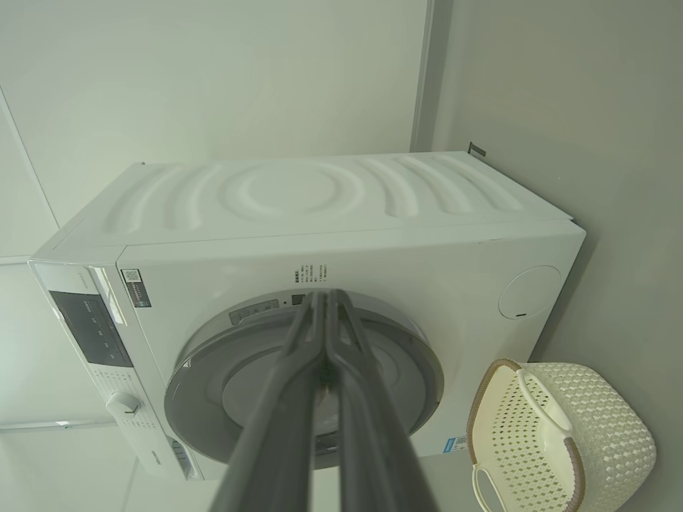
For this image, determine the depth of the spot at pixel column 130, row 50. In m, please. Answer in JSON.
Answer:
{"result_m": 0.794}
Looking at this photo, what's the depth of the spot at pixel column 122, row 271? In m, please. Answer in JSON.
Answer:
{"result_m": 0.437}
What is the distance between the basket @ column 608, row 427 and the spot at pixel column 590, row 387, measured point to point? In m, please. Answer in JSON.
Answer:
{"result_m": 0.051}
Is the basket @ column 608, row 427 more in the foreground than the spot at pixel column 23, row 289? Answer in JSON.
Answer:
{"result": true}
Camera-to-spot at pixel column 97, row 338 range? In m, please. Answer in JSON.
Answer:
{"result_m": 0.505}
